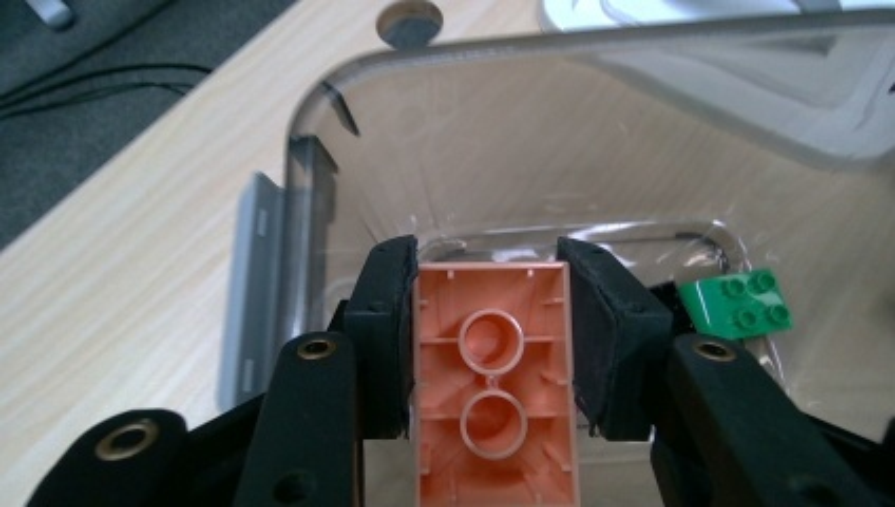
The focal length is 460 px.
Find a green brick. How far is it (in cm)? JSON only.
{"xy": [735, 303], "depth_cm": 22.9}
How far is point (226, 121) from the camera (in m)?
0.32
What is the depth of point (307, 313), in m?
0.14
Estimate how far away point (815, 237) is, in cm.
26.4
